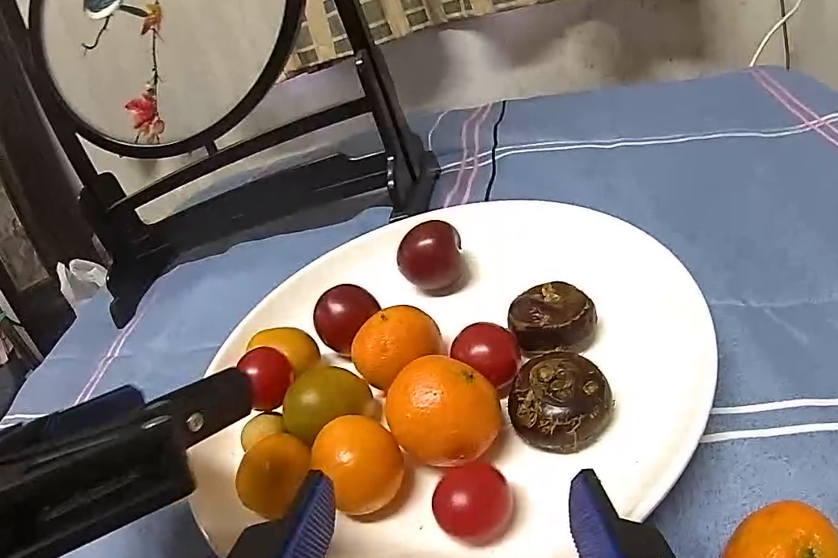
Q: distance between the orange seen at x=443, y=410 and the dark brown fruit seen at x=560, y=399? Report lengths in meters. Just the number.
=> 0.046
narrower than 0.02m, the dark brown fruit seen at x=560, y=399? Reply YES or NO.
=> NO
In this image, is the orange seen at x=443, y=410 narrower than 0.02m? Reply YES or NO.
=> NO
